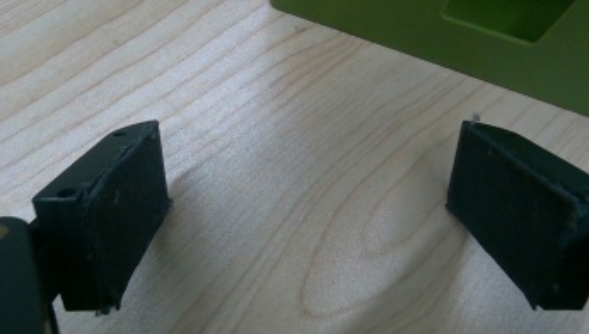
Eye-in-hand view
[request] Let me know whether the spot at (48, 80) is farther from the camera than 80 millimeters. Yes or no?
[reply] Yes.
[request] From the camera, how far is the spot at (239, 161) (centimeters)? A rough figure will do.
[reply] Close to 10 centimeters.
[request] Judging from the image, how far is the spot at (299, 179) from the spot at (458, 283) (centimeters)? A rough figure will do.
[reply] About 5 centimeters.
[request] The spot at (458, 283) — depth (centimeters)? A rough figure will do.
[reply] Looks like 9 centimeters.
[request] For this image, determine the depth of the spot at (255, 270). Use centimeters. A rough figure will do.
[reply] It's roughly 9 centimeters from the lens.
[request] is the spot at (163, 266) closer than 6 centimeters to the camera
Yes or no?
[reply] No.
